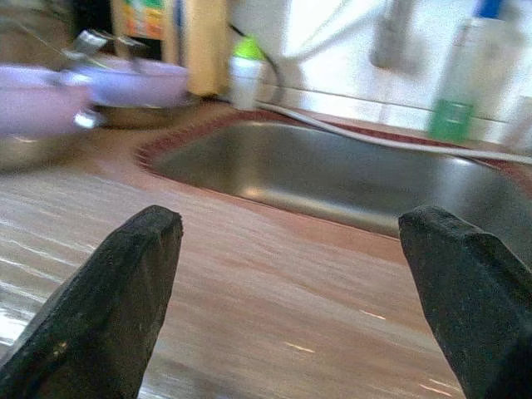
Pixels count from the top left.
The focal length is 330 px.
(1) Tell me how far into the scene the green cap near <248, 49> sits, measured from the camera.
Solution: about 52.7 centimeters
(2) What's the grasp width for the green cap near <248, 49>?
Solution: about 4.0 centimeters
